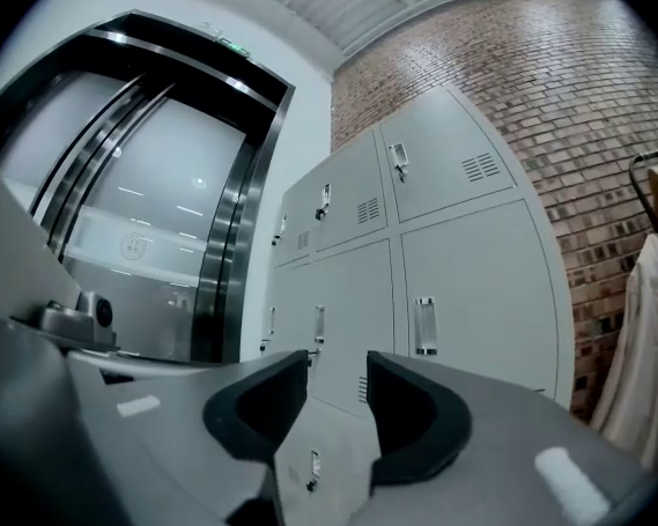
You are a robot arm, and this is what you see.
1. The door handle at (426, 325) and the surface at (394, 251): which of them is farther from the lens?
surface at (394, 251)
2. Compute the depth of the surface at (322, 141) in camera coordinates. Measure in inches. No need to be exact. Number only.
55
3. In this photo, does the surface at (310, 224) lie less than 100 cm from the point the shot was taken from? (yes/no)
yes
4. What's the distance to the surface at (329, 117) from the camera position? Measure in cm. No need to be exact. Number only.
164
